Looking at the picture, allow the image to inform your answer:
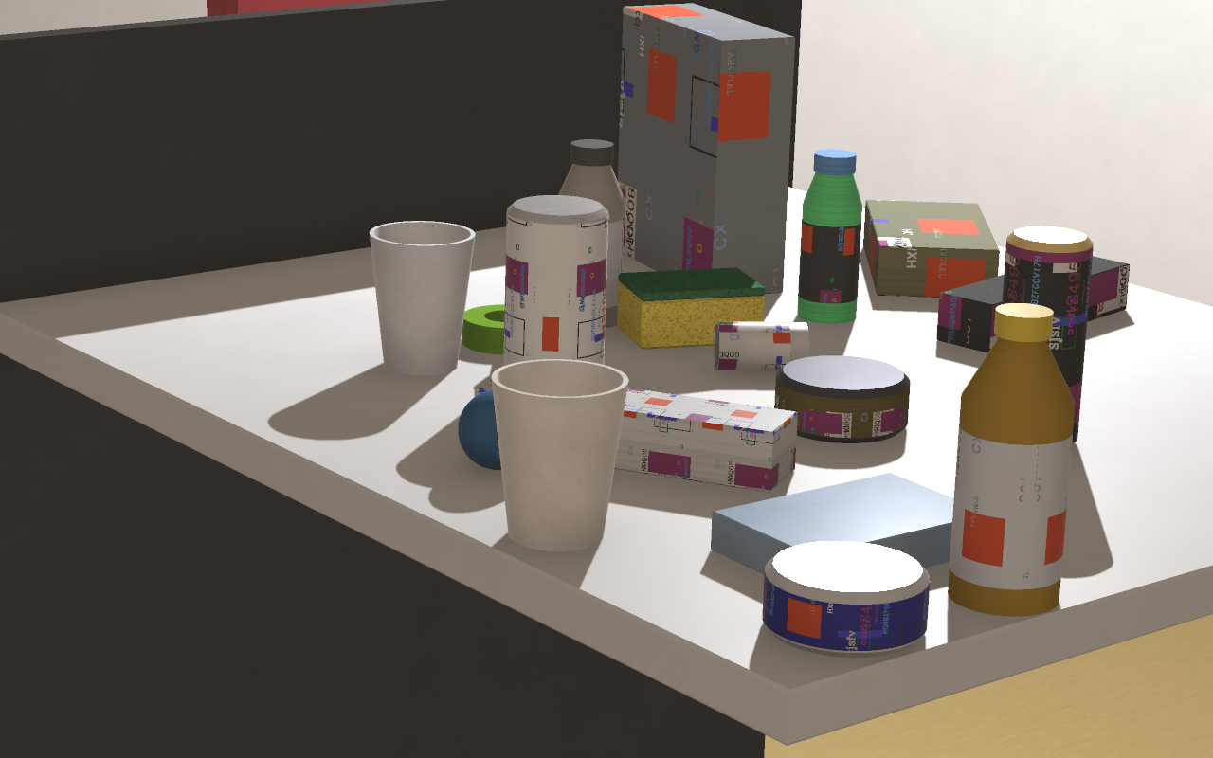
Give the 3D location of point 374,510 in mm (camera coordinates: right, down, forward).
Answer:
(-135, 77, 1682)

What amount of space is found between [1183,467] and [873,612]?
400 mm

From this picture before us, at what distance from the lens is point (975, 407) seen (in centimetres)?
149.9

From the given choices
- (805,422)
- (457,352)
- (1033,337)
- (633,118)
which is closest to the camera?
(1033,337)

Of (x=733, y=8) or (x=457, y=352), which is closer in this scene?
(x=457, y=352)

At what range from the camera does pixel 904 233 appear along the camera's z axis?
2.18 metres

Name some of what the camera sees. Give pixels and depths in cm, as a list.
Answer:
- bottle (830, 241): 205.4 cm

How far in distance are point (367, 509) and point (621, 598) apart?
0.22 m

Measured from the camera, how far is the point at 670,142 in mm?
2161

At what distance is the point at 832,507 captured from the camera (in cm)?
160.8

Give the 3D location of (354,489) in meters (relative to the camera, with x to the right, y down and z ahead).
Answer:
(-0.148, 0.065, 1.695)

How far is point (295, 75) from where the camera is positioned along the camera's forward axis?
2.17 m

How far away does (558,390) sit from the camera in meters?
1.63

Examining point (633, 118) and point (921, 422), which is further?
point (633, 118)

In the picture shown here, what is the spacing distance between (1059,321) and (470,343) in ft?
1.40

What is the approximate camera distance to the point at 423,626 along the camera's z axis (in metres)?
2.38

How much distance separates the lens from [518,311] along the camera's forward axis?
1.86 metres

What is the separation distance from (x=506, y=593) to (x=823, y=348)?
1.603 ft
